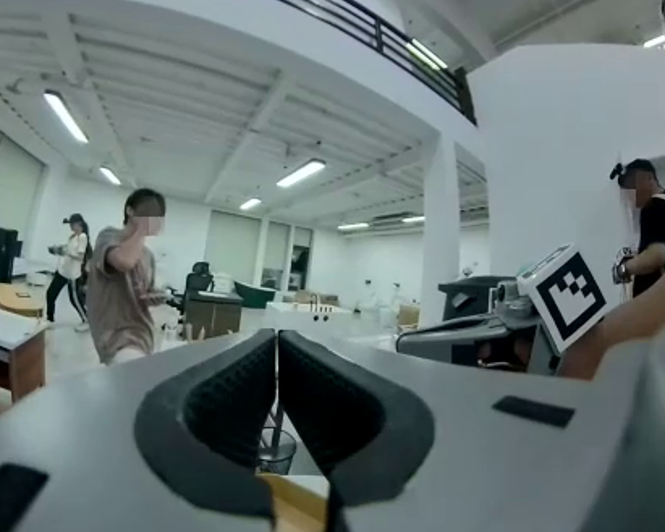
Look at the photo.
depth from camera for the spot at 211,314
3.17 meters
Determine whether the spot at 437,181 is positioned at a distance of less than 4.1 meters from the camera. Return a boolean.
true
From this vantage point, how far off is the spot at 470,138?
2.43 meters
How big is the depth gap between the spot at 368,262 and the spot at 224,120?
3.72 meters
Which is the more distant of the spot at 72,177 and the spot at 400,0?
the spot at 72,177
